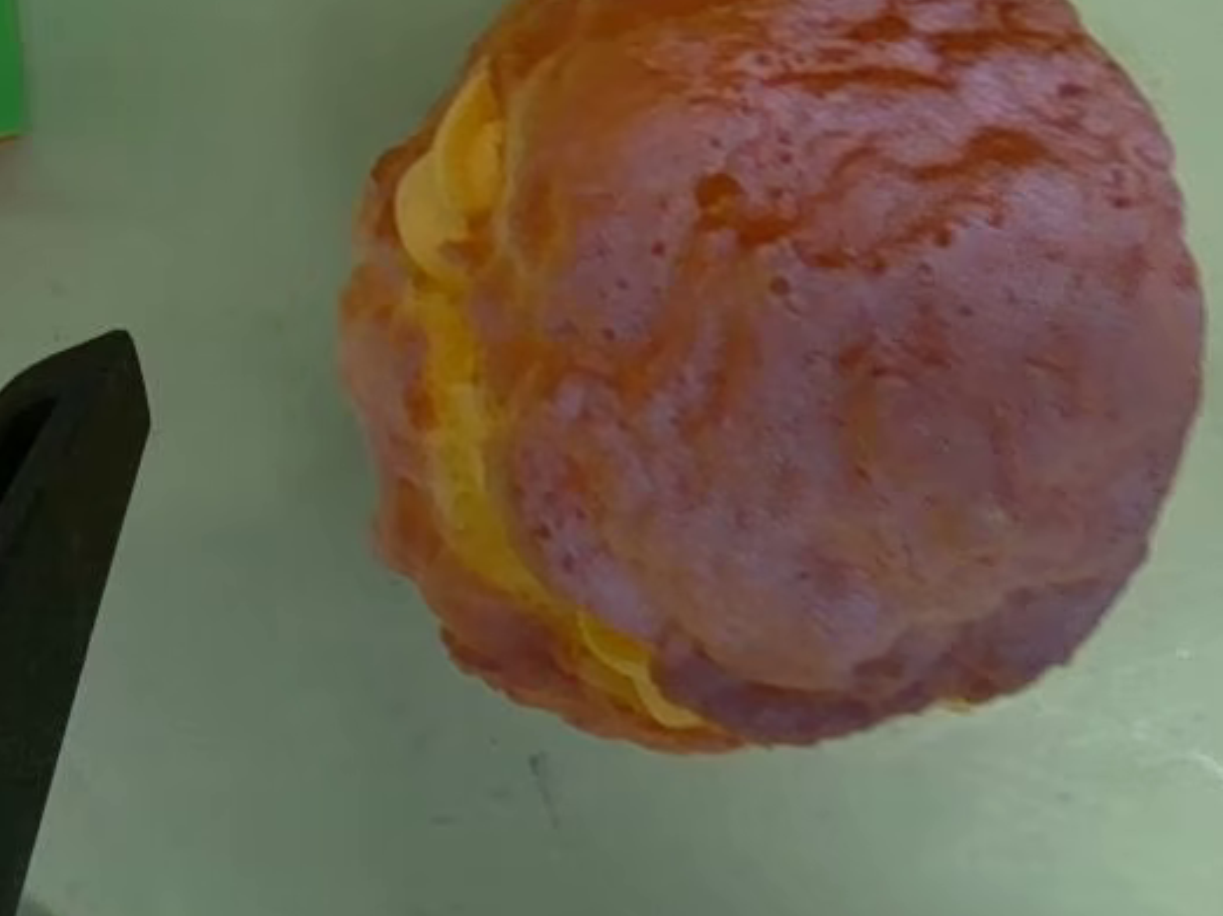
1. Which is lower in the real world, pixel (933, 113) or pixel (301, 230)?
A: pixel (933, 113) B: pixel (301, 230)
B
